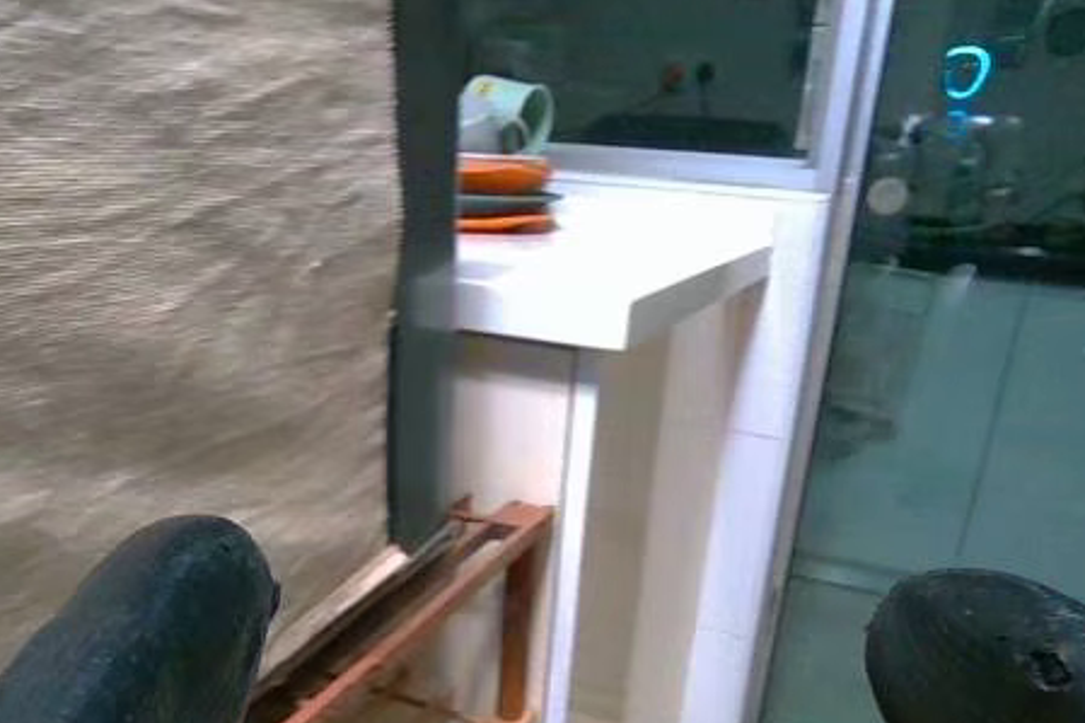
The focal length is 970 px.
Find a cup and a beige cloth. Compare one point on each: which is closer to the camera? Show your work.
Cup: at (506, 117), depth ~ 100.2 cm
Beige cloth: at (64, 213), depth ~ 29.2 cm
Depths: 29.2 < 100.2
Closer: beige cloth
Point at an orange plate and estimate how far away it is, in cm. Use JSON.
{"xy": [484, 172], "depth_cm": 97.1}
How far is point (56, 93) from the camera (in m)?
0.284
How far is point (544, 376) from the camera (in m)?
0.699
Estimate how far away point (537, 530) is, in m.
0.696
